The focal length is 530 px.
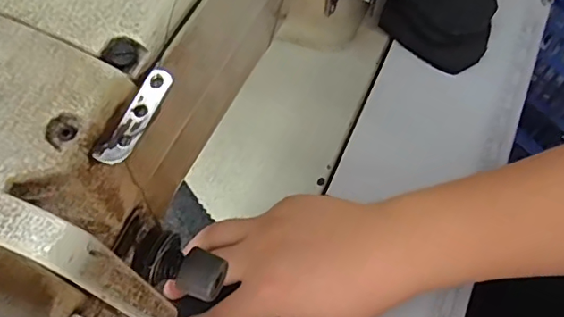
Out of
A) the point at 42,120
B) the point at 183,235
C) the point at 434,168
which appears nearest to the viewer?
the point at 42,120

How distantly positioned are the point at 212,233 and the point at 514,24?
324 mm

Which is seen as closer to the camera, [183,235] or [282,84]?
[183,235]

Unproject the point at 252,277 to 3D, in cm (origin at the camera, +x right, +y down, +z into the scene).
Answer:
(-1.6, 6.4, 28.8)

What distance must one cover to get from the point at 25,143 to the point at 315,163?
10.51 inches

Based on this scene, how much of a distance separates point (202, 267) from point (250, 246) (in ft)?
0.233

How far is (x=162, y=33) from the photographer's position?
0.162 m

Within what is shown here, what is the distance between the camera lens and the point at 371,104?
1.358ft

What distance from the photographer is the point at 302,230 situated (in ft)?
0.956

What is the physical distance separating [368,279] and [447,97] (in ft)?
0.667

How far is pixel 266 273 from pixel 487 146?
22.4cm

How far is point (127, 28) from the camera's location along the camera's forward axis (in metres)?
0.159

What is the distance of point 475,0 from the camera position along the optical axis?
42.5 cm

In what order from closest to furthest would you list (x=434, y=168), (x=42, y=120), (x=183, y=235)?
(x=42, y=120)
(x=183, y=235)
(x=434, y=168)

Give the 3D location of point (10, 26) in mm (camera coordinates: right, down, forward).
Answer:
(-77, -37, 154)

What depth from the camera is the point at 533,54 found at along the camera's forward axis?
1.487 feet

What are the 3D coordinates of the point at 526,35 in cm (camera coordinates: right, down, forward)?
(21.5, -10.8, 45.7)

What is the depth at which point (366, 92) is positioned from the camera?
0.427 meters

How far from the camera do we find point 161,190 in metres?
0.229

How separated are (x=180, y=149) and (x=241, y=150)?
164 mm

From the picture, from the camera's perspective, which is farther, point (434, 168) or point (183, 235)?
point (434, 168)

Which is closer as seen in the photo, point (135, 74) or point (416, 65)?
point (135, 74)

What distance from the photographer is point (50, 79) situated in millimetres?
149
